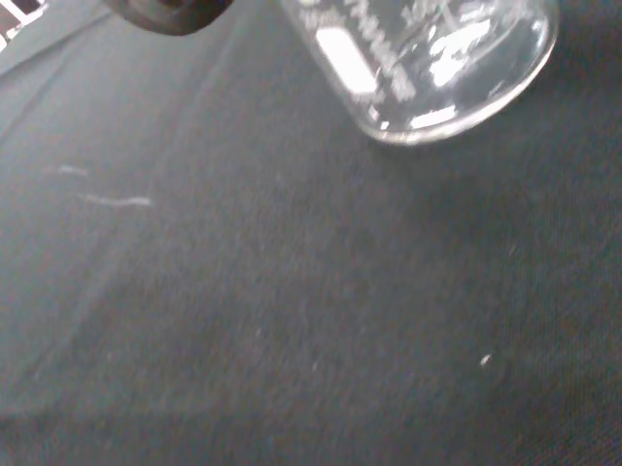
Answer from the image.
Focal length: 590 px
(1) What's the depth of point (315, 183) in this frame (cm)?
Solution: 19.1
(2) Find the cloth and give the pixel.
Solution: (292, 320)
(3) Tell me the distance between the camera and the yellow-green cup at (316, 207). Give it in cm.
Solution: can't see any yellow-green cup
(4) From the viewpoint of this shot, is point (268, 69) under 40 centimeters away? Write 1 for yes and 0 for no.
Solution: 1
